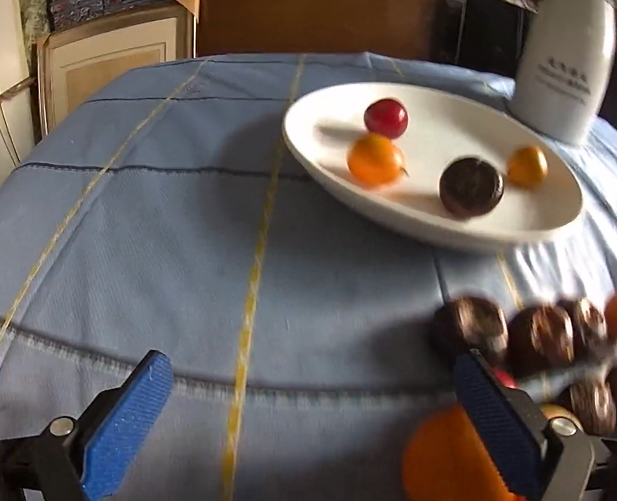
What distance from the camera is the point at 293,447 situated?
127mm

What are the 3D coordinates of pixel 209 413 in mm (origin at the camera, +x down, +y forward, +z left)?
(71, 136, 43)

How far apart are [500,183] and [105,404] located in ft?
0.79

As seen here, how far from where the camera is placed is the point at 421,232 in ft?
0.59

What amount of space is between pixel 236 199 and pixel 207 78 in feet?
1.00

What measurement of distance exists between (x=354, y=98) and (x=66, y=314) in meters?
0.31

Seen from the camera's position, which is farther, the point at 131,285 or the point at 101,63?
the point at 101,63

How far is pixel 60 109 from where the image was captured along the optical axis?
963mm

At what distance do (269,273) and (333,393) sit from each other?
0.08 metres

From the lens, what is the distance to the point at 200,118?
0.34 meters

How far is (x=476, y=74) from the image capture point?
0.55 metres

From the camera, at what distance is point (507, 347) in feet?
0.49

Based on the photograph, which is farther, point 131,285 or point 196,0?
point 196,0

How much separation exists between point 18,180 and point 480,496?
41.6 centimetres

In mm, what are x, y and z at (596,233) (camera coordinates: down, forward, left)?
(-17, 237, -265)

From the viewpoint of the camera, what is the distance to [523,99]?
0.40 metres

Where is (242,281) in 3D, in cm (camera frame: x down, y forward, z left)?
(1.7, 19.0, 3.7)

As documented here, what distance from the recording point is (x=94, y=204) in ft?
0.76

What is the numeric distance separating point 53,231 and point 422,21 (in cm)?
119.6

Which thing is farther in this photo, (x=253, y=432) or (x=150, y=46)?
(x=150, y=46)

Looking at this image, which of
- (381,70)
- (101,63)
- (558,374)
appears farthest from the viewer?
(101,63)

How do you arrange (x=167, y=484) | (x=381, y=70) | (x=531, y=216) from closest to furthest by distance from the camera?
1. (x=167, y=484)
2. (x=531, y=216)
3. (x=381, y=70)

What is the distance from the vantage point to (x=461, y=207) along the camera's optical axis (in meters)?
0.22
